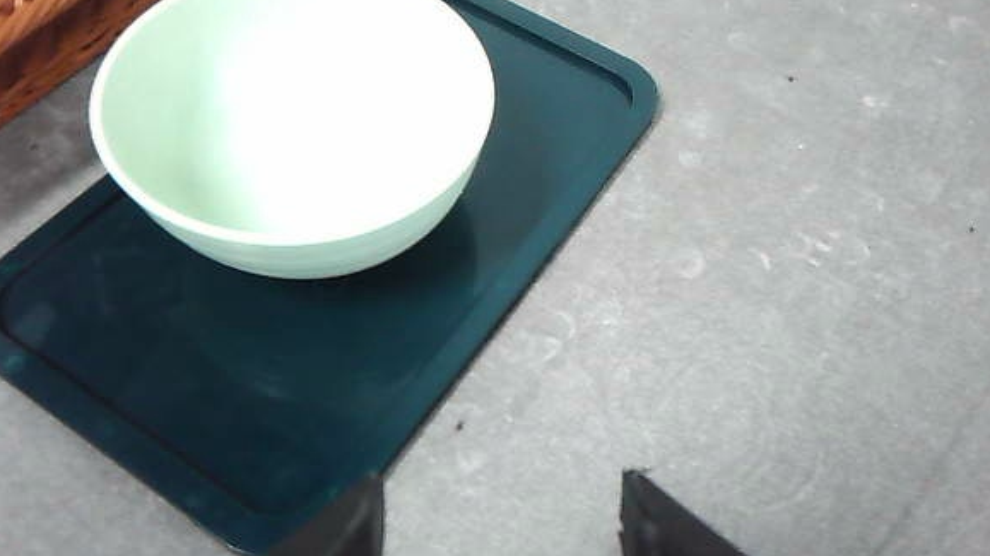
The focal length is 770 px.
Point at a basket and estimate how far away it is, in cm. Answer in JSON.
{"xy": [55, 2], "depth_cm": 28.1}
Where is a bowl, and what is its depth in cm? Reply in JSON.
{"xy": [291, 110], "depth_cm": 31.3}
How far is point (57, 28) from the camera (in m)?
0.309
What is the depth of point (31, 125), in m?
0.324
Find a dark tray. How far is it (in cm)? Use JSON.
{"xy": [250, 392], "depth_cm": 26.9}
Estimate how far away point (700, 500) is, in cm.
26.5
